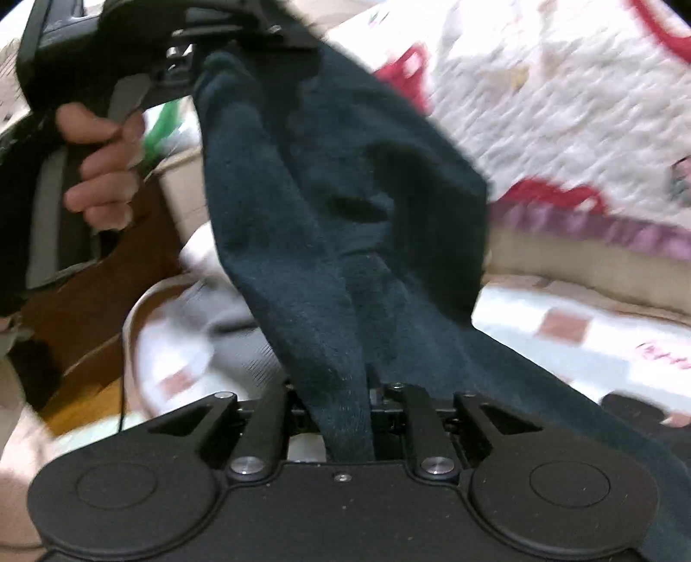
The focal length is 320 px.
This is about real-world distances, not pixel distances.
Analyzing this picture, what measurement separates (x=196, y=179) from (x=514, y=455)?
3.036ft

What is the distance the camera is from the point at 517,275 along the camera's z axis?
48.2 centimetres

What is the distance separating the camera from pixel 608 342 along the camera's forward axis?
31.2cm

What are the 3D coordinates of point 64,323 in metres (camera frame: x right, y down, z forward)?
(-0.589, 0.043, 0.505)

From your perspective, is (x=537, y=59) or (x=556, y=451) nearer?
(x=556, y=451)

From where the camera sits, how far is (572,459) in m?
0.051

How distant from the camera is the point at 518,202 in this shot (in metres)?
0.420

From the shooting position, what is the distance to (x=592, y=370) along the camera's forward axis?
0.947ft

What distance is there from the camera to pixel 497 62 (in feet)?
1.088

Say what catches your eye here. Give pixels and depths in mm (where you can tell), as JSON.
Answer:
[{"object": "dark garment", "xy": [346, 225]}, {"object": "bed", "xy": [583, 320], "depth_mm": 349}]

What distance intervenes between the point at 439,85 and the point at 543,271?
0.343m

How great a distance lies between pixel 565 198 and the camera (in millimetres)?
366

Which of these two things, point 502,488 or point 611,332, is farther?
point 611,332

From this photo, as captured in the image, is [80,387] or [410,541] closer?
[410,541]

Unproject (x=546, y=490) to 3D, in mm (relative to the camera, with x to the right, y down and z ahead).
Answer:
(38, 35, 44)

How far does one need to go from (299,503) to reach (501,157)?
505 millimetres

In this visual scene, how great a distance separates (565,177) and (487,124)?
0.140 meters

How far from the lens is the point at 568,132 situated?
31.4 centimetres
